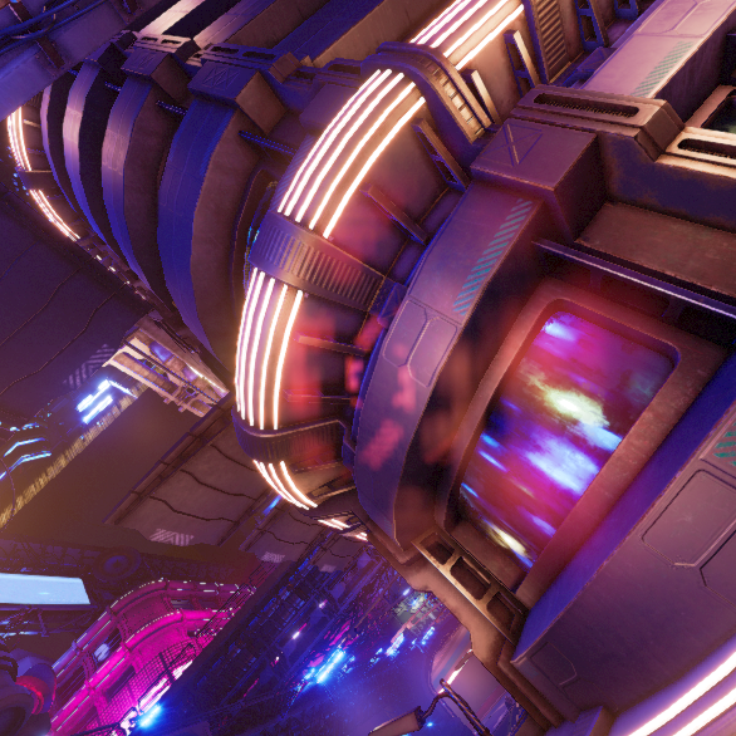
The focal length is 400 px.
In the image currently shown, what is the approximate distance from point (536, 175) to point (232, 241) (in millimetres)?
4776

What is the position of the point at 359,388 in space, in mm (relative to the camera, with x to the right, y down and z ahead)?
(-91, 254, 4755)

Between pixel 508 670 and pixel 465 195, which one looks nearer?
pixel 465 195

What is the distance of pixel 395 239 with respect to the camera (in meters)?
4.33

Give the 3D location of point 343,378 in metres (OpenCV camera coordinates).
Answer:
(-0.29, 0.14, 4.88)

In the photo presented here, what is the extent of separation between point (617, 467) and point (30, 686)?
52686 mm

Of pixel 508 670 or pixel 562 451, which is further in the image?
pixel 508 670

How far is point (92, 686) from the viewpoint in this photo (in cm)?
4107

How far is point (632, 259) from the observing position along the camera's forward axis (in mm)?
3017

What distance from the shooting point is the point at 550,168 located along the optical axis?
9.76 ft

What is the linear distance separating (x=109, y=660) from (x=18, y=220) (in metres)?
51.9

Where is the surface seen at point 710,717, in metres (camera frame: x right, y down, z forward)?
(1.73, 1.76, 1.93)

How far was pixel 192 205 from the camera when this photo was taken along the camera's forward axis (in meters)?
6.02

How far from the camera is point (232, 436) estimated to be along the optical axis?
10033 mm

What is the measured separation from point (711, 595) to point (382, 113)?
4.44 m

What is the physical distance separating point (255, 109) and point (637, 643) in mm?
7068

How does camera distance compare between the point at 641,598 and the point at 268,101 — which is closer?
the point at 641,598

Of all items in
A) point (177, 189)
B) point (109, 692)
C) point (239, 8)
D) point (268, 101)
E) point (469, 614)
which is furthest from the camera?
point (109, 692)

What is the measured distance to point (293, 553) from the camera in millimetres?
15339

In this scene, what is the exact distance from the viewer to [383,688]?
40.7m

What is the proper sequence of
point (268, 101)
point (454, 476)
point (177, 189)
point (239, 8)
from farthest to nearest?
point (239, 8) → point (177, 189) → point (268, 101) → point (454, 476)

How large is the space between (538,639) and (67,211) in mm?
17015

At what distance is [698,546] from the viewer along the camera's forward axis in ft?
7.35
